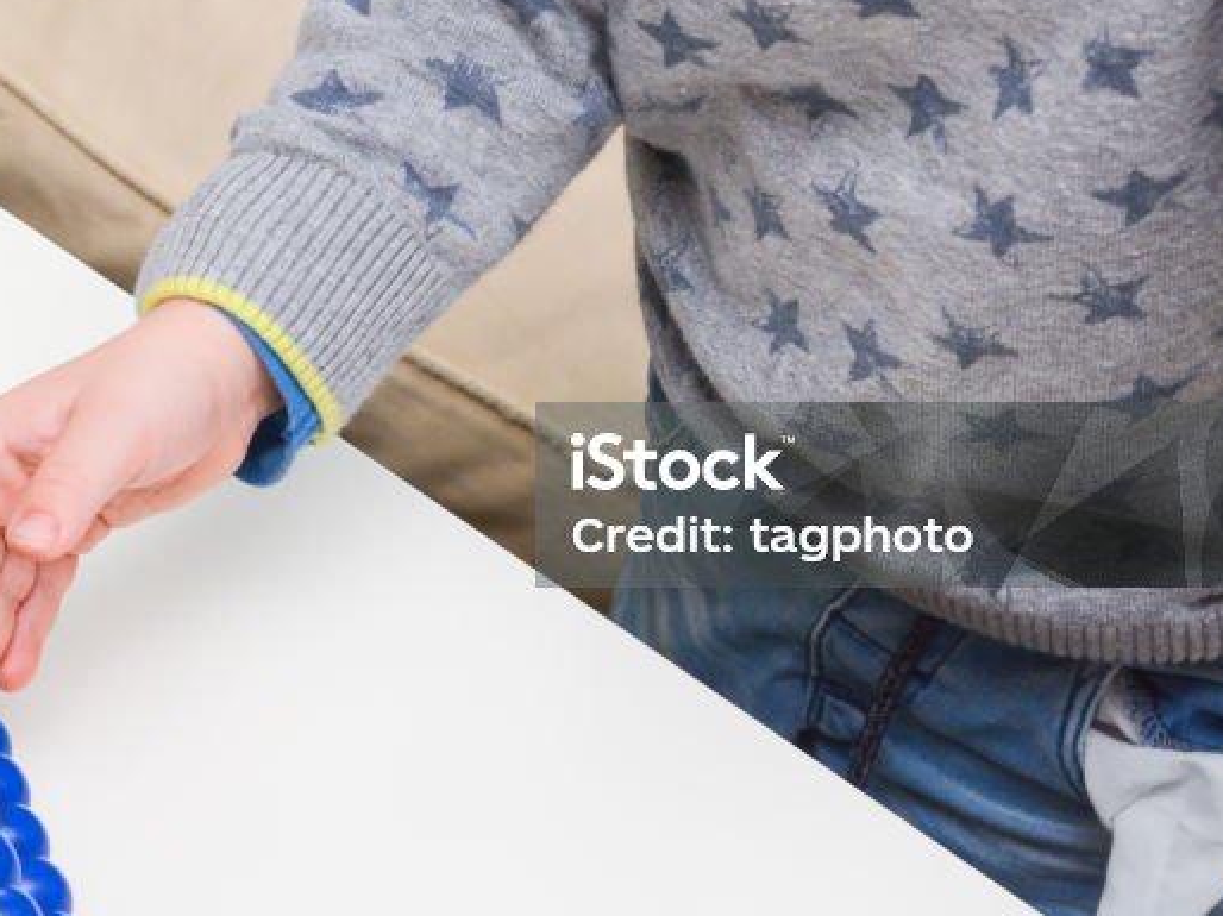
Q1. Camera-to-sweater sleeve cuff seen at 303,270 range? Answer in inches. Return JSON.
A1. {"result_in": 40}

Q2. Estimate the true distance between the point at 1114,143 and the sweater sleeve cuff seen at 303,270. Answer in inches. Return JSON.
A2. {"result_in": 9}

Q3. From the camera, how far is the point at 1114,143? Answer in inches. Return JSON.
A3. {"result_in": 38}

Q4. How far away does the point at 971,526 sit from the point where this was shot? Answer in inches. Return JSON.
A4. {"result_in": 44}

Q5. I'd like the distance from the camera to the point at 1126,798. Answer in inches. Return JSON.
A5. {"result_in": 44}

